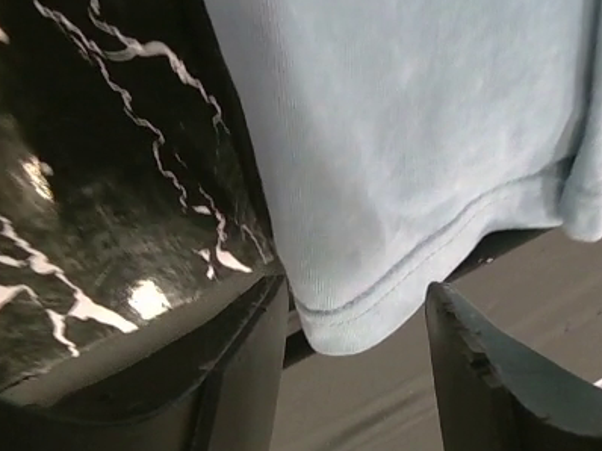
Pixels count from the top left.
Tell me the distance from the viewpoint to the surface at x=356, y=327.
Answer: ~0.181 m.
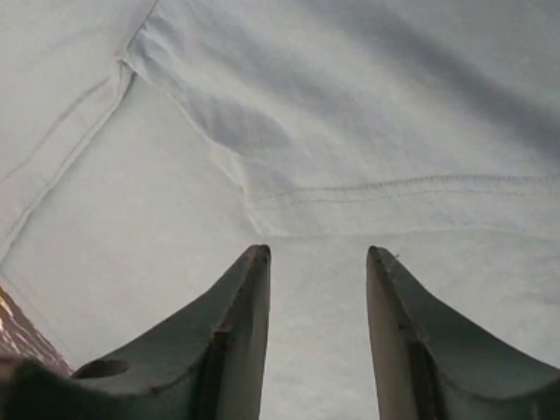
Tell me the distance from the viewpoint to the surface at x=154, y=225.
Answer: ~0.378 m.
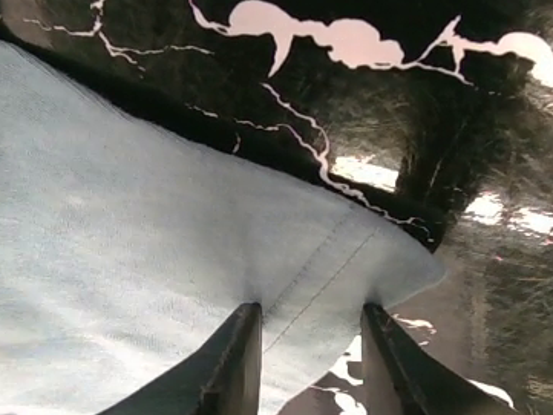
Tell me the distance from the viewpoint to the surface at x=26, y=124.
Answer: ~0.119 m.
